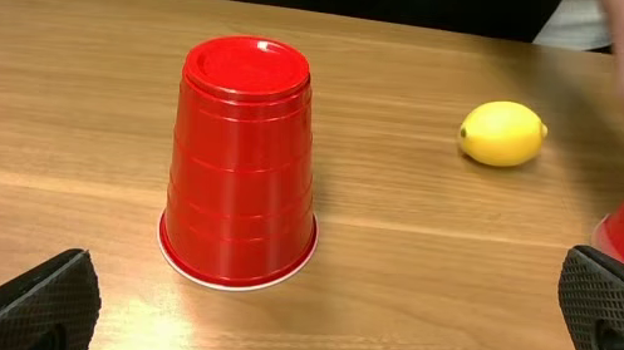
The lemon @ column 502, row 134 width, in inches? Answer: Close to 2.6 in.
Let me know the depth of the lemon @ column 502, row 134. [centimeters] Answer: Roughly 36.8 cm.
